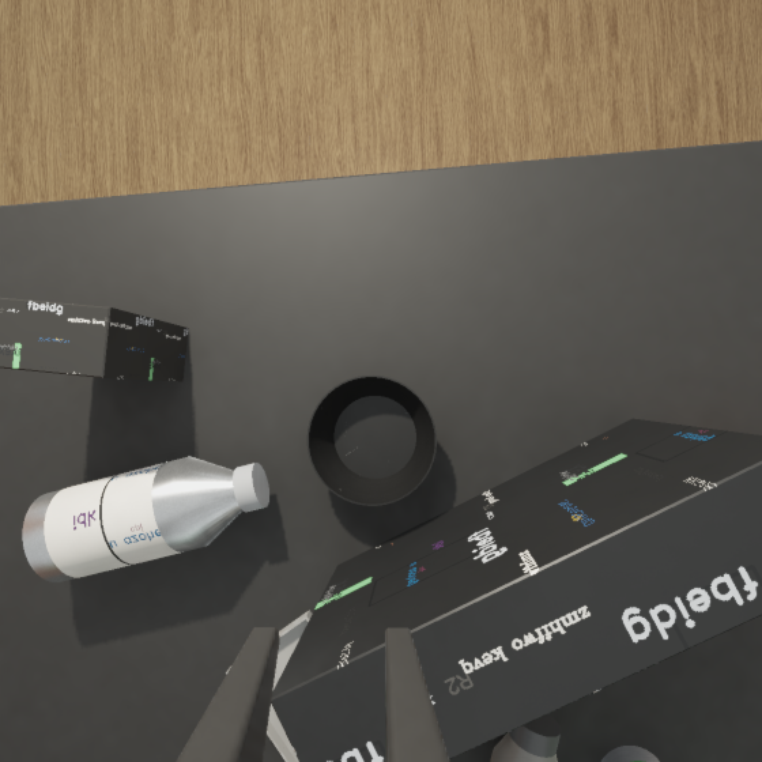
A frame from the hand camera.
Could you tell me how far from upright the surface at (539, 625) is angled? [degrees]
90°
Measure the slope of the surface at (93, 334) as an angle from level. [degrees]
0°
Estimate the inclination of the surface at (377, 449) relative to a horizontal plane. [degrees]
0°
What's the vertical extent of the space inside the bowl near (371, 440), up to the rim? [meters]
0.025 meters
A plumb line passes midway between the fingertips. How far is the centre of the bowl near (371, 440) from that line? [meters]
0.028 meters
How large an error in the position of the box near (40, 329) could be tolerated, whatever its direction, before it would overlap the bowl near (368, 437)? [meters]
0.104 meters
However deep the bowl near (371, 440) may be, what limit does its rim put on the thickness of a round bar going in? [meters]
0.082 meters
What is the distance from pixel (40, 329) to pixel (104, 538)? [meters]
0.131 meters
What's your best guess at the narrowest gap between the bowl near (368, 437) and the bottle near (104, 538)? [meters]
0.036 meters
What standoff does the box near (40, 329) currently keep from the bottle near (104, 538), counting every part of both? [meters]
0.054 meters
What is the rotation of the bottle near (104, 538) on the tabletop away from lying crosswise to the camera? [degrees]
15°
